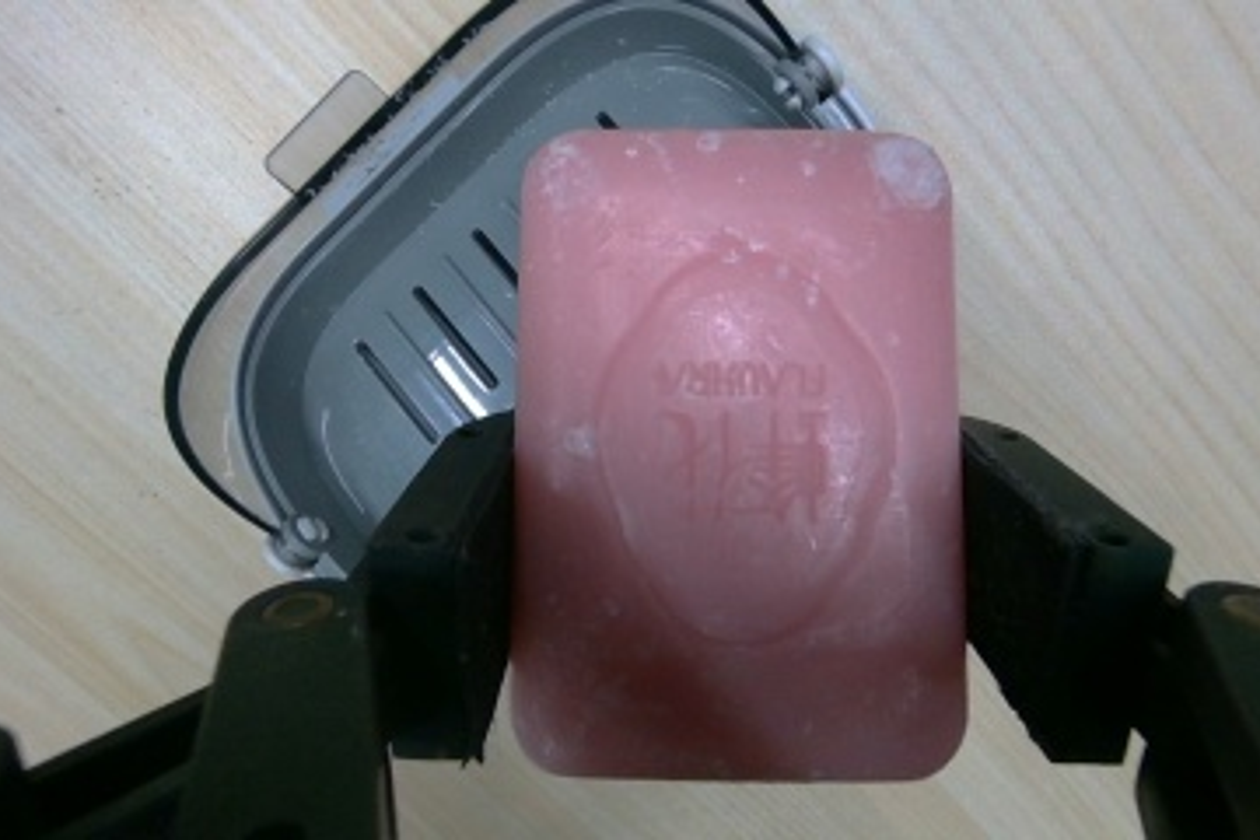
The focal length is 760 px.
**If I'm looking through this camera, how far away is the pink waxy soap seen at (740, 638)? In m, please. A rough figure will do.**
The pink waxy soap seen at (740, 638) sits about 0.08m away.

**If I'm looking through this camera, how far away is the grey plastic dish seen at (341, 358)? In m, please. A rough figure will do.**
The grey plastic dish seen at (341, 358) sits about 0.15m away.

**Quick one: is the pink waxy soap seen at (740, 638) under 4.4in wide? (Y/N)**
Y.

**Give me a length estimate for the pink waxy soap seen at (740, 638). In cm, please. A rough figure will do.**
I'd put the pink waxy soap seen at (740, 638) at 7cm.

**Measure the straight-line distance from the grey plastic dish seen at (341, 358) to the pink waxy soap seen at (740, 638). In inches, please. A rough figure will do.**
roughly 4in

